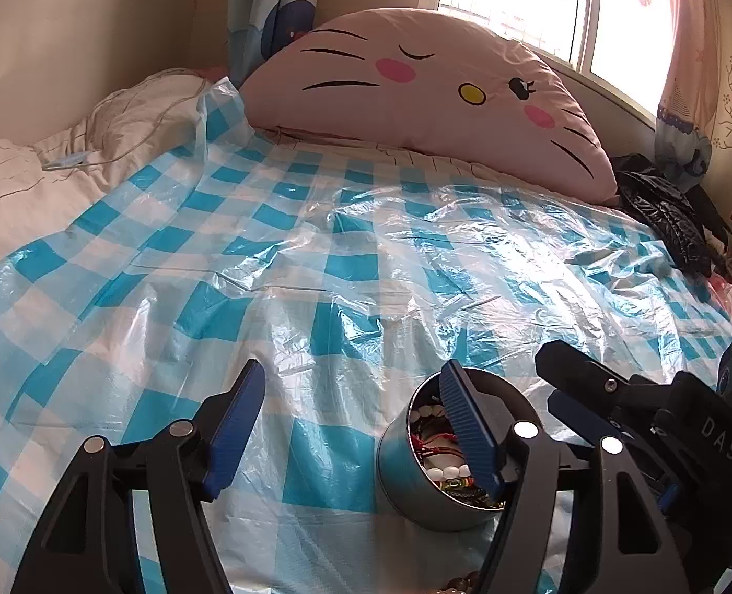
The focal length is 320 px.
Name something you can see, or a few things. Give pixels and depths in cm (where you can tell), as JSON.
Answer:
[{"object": "cream quilt", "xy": [13, 188]}, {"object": "checked sheet", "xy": [300, 267], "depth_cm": 31.9}, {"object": "large pink cat-face pillow", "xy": [426, 83], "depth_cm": 64.4}, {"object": "round metal tin", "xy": [407, 490], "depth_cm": 14.9}]

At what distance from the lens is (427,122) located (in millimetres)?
690

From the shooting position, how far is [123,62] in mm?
480

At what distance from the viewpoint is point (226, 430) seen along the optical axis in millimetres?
79

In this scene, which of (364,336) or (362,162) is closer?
(364,336)

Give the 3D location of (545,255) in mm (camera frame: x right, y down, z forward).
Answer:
(275, -60, 437)

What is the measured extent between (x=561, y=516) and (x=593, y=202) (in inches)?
34.21

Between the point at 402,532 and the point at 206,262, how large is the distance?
283 millimetres

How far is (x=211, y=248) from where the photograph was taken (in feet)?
1.030

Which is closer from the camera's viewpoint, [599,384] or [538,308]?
[599,384]

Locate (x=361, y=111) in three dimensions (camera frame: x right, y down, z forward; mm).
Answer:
(-6, -437, 674)

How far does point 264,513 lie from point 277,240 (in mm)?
296

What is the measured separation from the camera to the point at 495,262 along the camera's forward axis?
41.7cm

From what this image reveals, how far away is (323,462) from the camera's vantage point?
0.556 feet

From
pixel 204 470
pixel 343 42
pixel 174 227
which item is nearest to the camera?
pixel 204 470

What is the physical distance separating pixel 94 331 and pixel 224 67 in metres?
0.869

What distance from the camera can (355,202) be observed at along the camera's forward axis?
0.507 metres

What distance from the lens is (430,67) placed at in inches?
24.79
